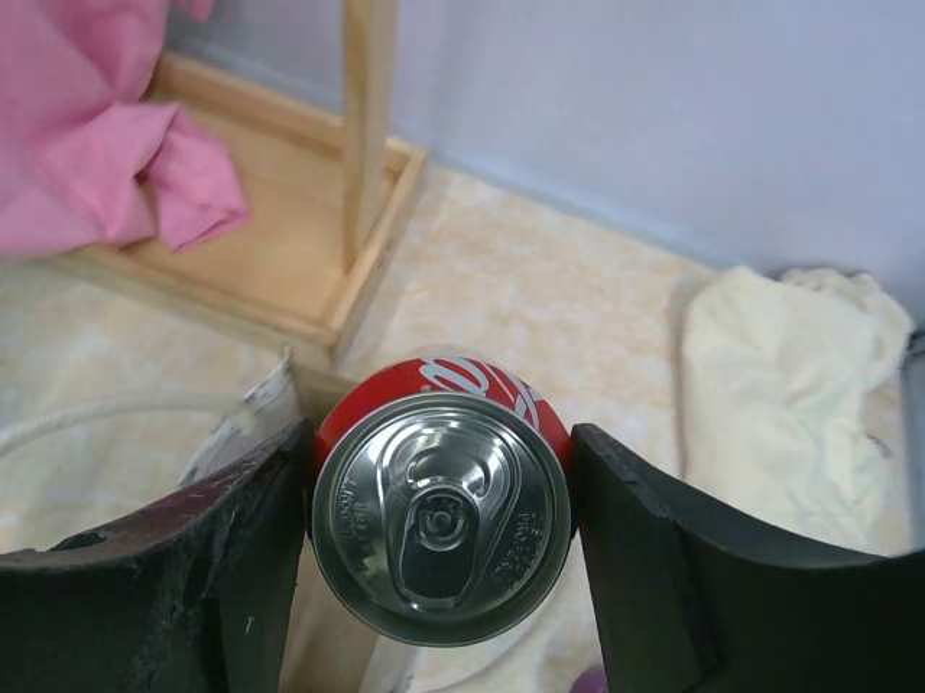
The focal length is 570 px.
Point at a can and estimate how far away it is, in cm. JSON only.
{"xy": [441, 511], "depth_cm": 11.5}
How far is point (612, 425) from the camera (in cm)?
53.3
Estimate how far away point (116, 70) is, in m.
0.495
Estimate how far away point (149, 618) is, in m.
0.062
